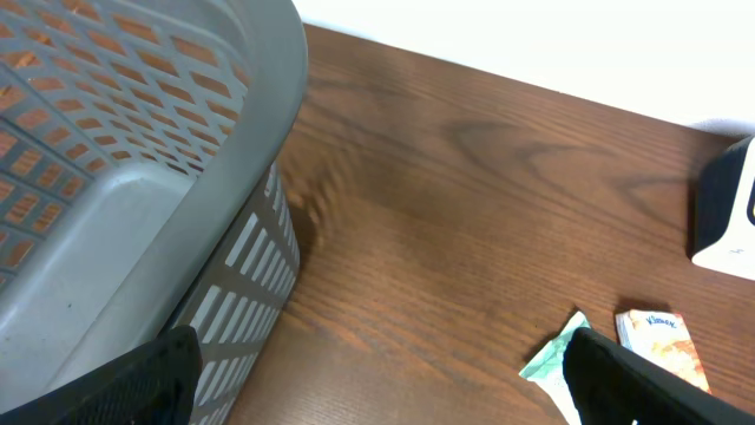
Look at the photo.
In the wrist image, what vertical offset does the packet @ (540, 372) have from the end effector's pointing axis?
Down 21.6 centimetres.

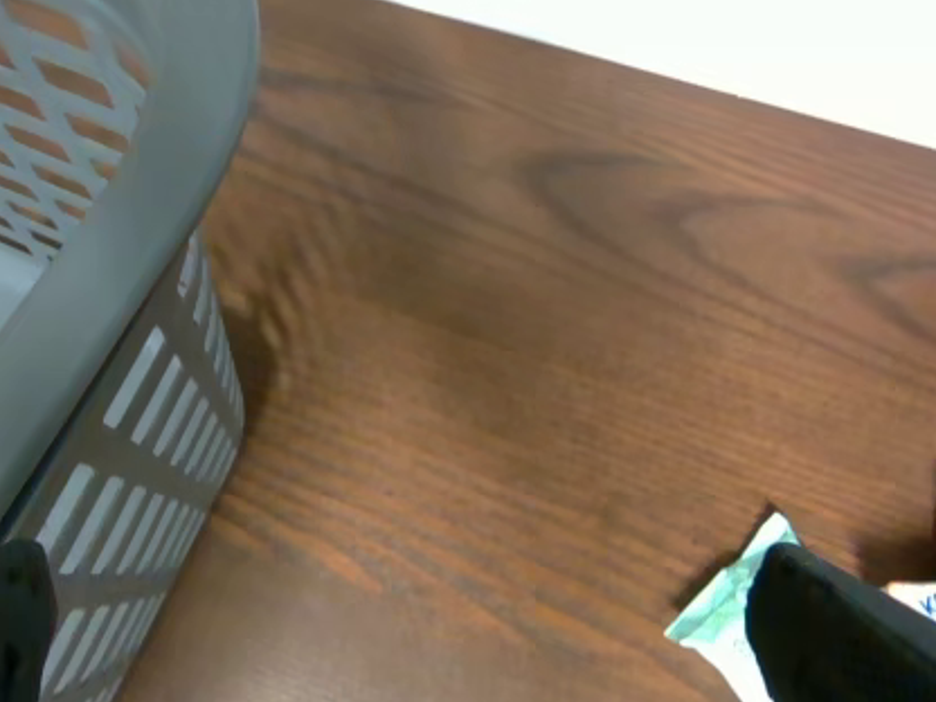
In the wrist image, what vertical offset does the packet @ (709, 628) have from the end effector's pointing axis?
Down 20.3 centimetres.

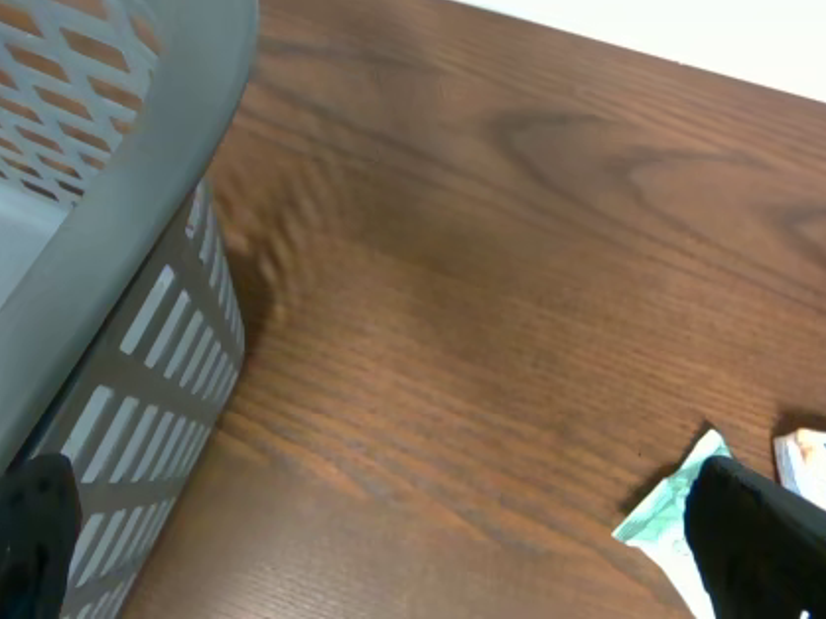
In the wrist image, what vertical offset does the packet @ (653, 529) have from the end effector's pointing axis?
Down 20.4 centimetres.

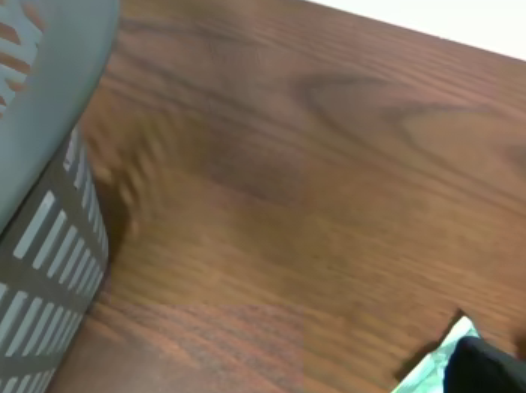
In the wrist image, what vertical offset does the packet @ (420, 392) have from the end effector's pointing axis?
Down 20.2 centimetres.

